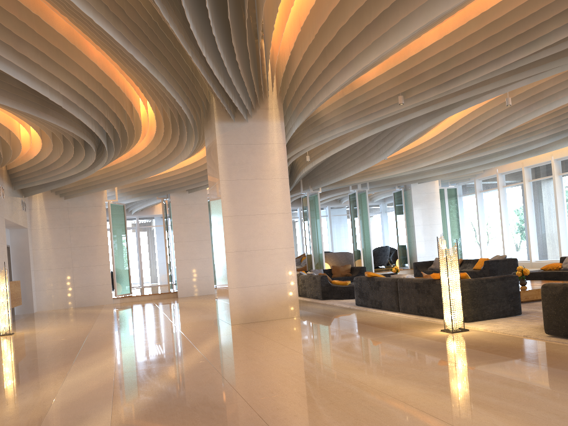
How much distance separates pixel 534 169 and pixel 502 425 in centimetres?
1730

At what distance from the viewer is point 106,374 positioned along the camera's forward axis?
19.3 ft

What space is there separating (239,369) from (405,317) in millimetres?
3743

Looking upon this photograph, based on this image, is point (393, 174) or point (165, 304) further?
point (393, 174)

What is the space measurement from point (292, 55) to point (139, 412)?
5922 millimetres

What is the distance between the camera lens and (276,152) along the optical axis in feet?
32.7

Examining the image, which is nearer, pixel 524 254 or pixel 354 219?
pixel 524 254

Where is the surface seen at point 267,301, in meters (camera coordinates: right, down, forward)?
(-0.29, 1.56, 9.64)

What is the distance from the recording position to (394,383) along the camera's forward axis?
4.39 metres

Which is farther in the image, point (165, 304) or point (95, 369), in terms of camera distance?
point (165, 304)

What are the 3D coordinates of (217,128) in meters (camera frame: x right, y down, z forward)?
(-1.14, -1.45, 9.70)

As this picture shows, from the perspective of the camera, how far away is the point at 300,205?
27.7m

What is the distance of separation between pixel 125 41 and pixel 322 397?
4357mm

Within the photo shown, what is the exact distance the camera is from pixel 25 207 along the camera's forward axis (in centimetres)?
1706

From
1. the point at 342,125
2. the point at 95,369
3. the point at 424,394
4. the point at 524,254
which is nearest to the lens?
the point at 424,394

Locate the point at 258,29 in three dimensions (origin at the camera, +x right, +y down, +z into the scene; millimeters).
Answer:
(-327, -2385, 7363)

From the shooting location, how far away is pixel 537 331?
20.0 ft

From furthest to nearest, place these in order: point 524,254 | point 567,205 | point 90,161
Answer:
point 524,254 → point 567,205 → point 90,161

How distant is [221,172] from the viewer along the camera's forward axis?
31.6 feet

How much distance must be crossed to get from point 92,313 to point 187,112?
7856 mm

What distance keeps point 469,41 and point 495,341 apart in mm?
4157

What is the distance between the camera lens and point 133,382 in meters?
5.37

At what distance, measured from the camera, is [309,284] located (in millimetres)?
13394
